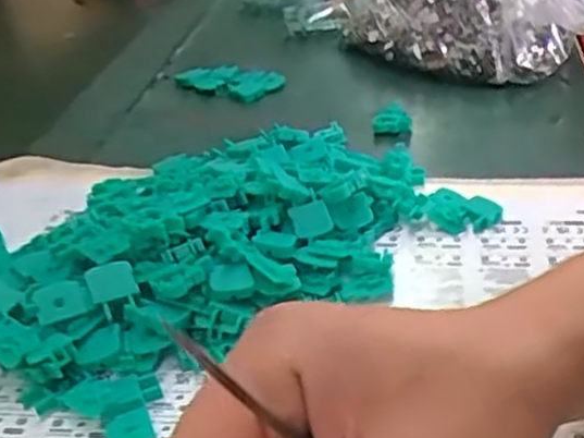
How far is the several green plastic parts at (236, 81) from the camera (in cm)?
62.0
